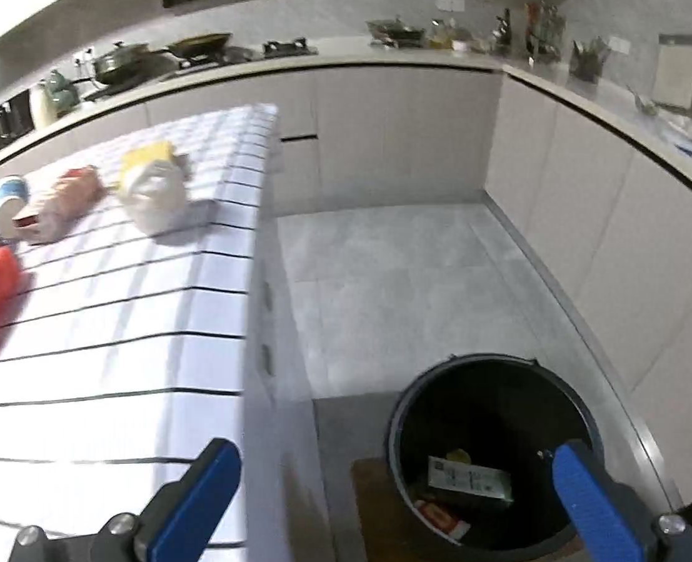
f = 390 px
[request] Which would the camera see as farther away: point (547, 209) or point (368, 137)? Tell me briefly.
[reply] I think point (368, 137).
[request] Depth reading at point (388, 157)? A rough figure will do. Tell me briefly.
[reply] Looks like 177 cm.
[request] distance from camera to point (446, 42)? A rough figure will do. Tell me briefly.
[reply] Somewhere near 172 cm.
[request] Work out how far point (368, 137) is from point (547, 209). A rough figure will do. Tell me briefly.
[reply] It comes to 85 cm.
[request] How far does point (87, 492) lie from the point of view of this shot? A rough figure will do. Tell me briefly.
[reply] 13 cm from the camera.
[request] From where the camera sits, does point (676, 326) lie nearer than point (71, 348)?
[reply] No
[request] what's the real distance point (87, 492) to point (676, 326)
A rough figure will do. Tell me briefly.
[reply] Looks like 118 cm.
